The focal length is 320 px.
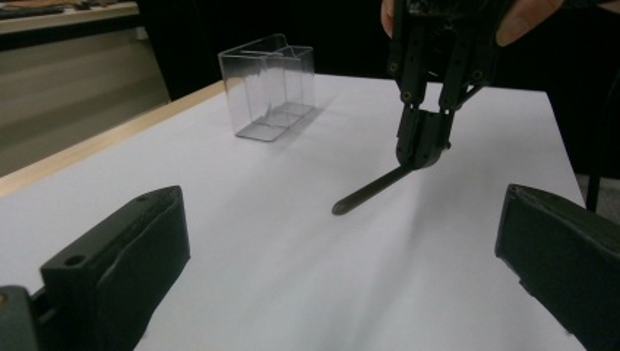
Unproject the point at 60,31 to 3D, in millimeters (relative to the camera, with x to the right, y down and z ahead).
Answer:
(-789, -457, 995)

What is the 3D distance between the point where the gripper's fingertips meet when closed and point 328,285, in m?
0.117

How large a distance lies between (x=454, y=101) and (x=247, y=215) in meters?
0.182

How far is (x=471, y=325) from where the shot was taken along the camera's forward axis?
0.183 m

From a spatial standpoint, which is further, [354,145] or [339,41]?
[339,41]

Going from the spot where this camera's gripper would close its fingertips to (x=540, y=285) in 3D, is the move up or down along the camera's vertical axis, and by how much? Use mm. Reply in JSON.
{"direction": "down", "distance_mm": 19}

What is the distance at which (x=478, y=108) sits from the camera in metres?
0.443

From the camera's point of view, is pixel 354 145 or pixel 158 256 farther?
pixel 354 145

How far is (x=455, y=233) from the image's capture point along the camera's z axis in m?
0.245

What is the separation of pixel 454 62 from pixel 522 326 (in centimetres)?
16.1

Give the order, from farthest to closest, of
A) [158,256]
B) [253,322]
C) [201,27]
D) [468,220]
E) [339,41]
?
[201,27]
[339,41]
[468,220]
[253,322]
[158,256]

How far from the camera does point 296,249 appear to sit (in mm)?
239

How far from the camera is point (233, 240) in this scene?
0.816ft

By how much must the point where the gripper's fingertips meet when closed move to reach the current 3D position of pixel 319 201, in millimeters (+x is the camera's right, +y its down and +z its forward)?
(-1, 15, 173)

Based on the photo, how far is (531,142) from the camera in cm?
36.0

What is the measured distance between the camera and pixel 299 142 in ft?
1.252

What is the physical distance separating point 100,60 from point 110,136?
1.180 meters

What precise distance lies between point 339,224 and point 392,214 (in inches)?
1.82

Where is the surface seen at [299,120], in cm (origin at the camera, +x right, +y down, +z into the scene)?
(-1.6, -7.6, 43.6)

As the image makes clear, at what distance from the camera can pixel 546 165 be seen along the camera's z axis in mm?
319

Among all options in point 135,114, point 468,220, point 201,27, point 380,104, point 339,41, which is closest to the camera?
point 468,220

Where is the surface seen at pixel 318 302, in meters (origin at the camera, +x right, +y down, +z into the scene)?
(0.005, 0.080, 0.200)

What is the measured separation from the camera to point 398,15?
0.203m

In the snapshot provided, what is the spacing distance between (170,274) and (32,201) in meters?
0.327

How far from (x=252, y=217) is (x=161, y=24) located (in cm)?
115.7

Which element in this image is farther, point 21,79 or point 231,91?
point 21,79

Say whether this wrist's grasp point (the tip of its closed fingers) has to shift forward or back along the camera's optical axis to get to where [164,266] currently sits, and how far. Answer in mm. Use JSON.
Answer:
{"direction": "back", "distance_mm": 36}
